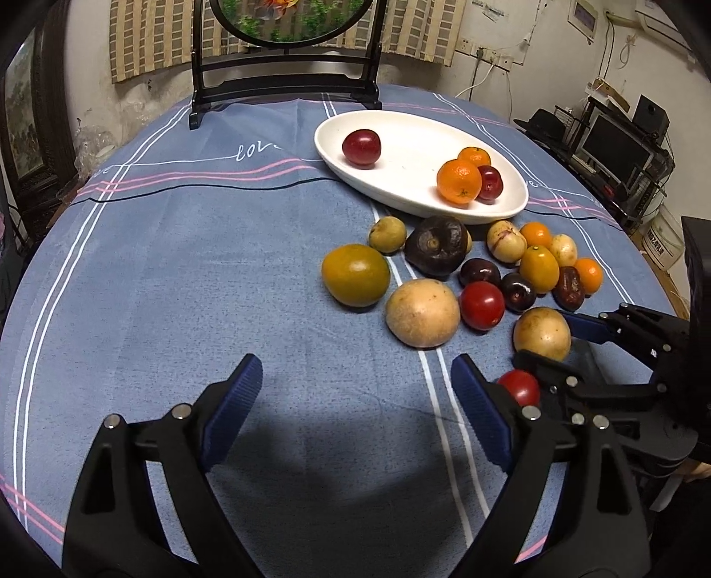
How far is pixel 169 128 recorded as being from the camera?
0.334 meters

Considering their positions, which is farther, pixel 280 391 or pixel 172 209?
pixel 172 209

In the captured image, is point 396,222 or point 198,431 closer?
point 198,431

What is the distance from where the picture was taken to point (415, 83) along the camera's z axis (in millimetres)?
969

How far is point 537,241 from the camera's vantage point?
21.2 cm

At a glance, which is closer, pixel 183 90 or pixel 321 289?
pixel 321 289

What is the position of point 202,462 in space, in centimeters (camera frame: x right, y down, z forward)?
(-4.2, 4.9, 5.4)

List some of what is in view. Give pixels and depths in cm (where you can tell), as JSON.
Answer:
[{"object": "dark purple fruit", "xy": [438, 251], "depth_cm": 18.6}, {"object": "green-yellow fruit", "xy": [356, 274], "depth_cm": 15.4}, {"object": "red tomato", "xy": [520, 387], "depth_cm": 12.5}, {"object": "white oval plate", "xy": [413, 134], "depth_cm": 35.3}, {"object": "monitor", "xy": [618, 147]}, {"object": "black-framed round screen", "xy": [285, 54], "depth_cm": 36.6}]

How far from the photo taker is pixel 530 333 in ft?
0.496

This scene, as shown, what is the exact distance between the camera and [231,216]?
0.211 meters

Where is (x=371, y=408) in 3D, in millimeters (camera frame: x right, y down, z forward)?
(8, 67, 133)

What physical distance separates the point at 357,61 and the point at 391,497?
24.37 inches

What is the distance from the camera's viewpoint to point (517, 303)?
17.8cm

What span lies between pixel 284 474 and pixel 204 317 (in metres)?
0.105

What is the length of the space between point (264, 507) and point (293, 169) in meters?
0.272

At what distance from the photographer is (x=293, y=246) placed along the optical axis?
0.198m

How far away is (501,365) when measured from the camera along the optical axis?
0.157 meters

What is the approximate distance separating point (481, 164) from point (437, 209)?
0.151 meters
